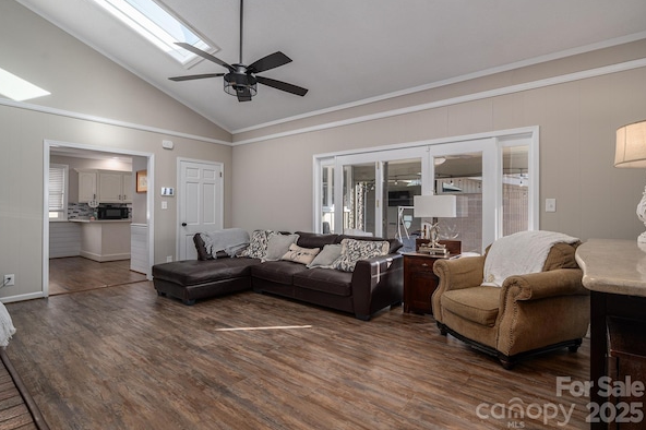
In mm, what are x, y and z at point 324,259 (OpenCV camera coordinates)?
(20, 587, 4311)

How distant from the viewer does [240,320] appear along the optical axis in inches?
139

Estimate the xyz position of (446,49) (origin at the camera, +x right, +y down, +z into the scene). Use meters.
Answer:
(1.34, -1.80, 3.46)

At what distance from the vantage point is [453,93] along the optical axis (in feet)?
12.8

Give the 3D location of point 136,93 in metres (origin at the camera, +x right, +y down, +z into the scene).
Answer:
(-3.07, -2.01, 5.21)

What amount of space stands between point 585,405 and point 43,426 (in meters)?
2.88

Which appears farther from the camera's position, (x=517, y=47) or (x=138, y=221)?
(x=138, y=221)

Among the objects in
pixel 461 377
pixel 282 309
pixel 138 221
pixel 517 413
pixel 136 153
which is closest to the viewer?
pixel 517 413

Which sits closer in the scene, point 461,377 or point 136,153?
point 461,377

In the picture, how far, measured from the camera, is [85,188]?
25.7ft

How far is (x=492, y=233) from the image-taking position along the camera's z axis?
12.1 feet

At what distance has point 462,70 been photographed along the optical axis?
3.71 meters

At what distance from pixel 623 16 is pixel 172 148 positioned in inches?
240

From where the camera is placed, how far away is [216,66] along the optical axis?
449 centimetres

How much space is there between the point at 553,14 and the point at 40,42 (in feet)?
19.8

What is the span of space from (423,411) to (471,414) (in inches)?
11.0

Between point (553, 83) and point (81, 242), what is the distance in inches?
387

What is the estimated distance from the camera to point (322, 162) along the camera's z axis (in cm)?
535

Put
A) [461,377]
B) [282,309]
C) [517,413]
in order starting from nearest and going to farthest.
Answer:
1. [517,413]
2. [461,377]
3. [282,309]

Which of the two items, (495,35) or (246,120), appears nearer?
(495,35)

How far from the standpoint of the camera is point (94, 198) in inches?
313

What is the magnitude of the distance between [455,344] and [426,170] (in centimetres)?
215

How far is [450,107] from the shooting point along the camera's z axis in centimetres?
395
